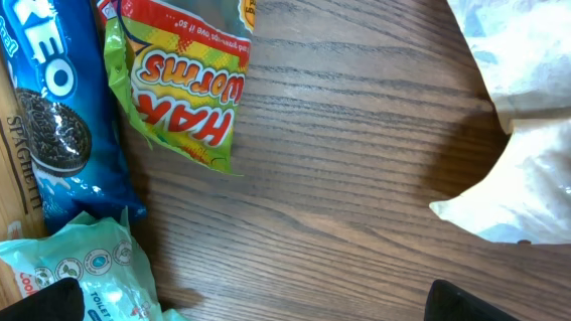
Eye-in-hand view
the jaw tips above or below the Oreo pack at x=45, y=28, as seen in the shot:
Below
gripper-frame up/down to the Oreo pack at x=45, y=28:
Up 7.0 centimetres
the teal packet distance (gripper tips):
11.8 centimetres
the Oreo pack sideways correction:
Left 9.6 centimetres
